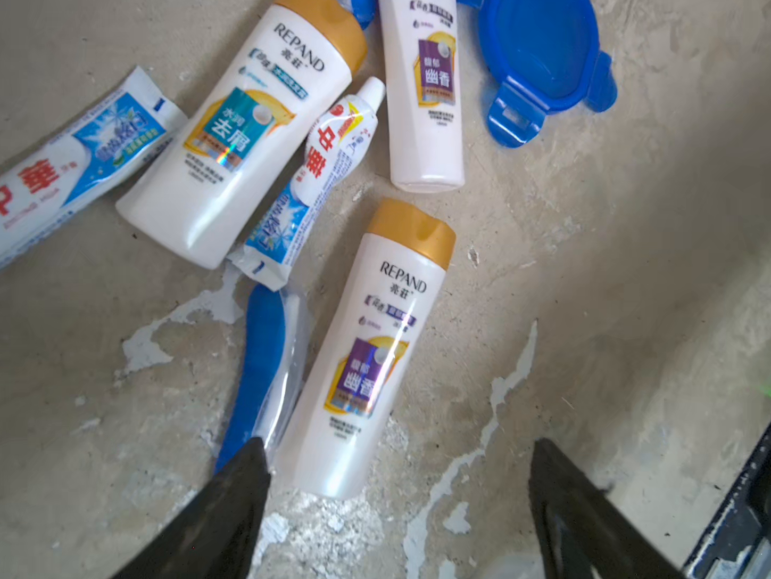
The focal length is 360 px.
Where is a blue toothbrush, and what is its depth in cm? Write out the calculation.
Position in the image: (259, 368)
Opposite edges: (240, 377), (300, 389)
Span in pixels = sqrt((300 - 240)**2 + (389 - 377)**2) = 61 px
True span ~ 2.5 cm
Depth = focal length * true span / span in pixels = 360 * 2.5 / 61 = 14.8 cm
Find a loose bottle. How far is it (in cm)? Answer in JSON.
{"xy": [366, 351], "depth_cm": 14.9}
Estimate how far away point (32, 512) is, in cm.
13.1
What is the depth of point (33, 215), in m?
0.12
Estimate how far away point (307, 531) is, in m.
0.16
